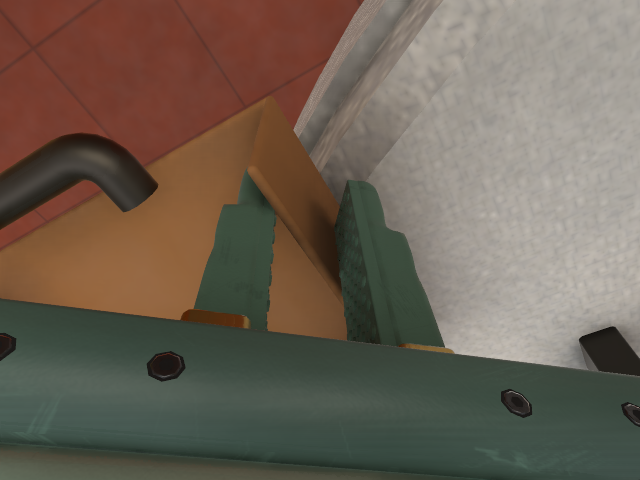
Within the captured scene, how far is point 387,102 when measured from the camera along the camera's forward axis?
177mm

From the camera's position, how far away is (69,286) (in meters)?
0.207

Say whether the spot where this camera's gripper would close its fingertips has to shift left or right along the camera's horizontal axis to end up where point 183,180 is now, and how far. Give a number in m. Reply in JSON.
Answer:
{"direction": "left", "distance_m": 0.050}

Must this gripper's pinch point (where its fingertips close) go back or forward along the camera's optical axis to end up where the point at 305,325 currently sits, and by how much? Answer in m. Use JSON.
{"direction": "forward", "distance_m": 0.072}

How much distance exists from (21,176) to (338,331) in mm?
153

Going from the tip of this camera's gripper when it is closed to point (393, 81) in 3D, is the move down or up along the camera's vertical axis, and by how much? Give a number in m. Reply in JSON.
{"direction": "up", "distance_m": 0.048}

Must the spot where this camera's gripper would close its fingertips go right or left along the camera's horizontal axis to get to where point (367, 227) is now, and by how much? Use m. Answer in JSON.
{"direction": "right", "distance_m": 0.018}

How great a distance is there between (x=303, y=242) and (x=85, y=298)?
0.141 metres

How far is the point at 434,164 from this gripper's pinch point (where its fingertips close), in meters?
0.062

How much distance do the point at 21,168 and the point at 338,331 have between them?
15.4 cm

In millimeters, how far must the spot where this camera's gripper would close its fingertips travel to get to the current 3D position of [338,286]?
35

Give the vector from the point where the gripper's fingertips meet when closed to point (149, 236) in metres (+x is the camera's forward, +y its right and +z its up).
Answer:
(0.039, -0.070, -0.013)

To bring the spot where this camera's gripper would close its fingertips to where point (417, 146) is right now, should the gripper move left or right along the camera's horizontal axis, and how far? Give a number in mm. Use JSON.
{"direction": "right", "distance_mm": 44}

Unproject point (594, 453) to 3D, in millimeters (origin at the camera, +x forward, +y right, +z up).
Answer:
(61, 38, -30)

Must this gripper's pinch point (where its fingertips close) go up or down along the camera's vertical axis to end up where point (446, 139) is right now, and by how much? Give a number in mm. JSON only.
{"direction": "up", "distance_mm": 26}

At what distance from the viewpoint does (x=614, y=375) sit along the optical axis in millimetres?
75

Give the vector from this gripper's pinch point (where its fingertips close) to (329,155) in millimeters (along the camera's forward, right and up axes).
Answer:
(46, 8, 23)

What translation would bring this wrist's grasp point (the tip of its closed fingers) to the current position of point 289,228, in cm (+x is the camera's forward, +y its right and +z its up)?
(-3.0, -0.4, -1.1)

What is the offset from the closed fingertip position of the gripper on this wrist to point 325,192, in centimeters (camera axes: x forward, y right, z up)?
(2.0, 0.6, 0.4)

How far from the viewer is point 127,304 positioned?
0.214 m
